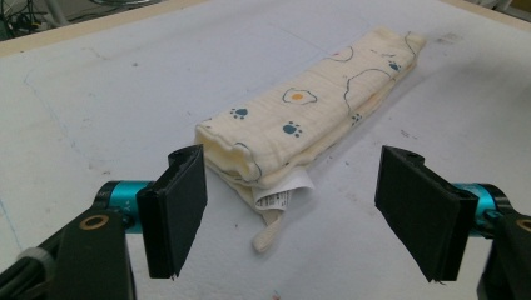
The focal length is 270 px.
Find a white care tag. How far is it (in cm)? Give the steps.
Position in the image: (272, 198)
Edge pixels: (256, 205), (310, 178)
Span in the image = √((310 − 256)² + (205 − 178)²) = 60 px
Actual span ≈ 4.3 cm
Depth = focal length × actual span ÷ span in the image = 270 × 4.3 ÷ 60 = 19.4 cm
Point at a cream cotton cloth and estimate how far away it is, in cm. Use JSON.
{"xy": [266, 138], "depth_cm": 18.7}
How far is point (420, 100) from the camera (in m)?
0.290
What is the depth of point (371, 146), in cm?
24.0
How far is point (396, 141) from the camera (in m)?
0.246
